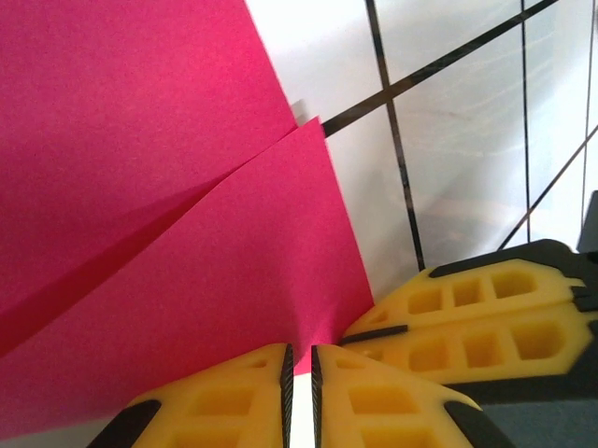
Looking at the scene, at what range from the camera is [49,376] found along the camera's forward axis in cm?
6.2

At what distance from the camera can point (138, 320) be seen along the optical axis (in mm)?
70

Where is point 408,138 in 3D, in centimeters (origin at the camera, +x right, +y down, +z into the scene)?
(3.7, -2.9, 12.1)

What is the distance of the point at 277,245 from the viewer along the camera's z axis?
89 millimetres

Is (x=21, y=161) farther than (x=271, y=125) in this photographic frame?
No

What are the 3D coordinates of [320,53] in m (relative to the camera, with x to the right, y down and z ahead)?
(0.006, -0.043, 0.092)

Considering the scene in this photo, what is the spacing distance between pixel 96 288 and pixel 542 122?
221mm

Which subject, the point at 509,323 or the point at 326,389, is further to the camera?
the point at 509,323

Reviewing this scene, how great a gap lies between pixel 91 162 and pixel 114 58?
18 millimetres

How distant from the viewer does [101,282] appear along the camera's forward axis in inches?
2.62

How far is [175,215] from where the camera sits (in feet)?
0.241

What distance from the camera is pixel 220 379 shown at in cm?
7.1

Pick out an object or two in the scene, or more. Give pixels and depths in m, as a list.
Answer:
- doubled layers (187, 187): 0.074 m

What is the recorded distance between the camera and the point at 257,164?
0.269 feet

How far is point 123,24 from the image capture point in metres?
0.062

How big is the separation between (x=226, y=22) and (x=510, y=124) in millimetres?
149

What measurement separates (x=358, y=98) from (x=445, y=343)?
0.070 meters

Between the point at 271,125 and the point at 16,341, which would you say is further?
the point at 271,125
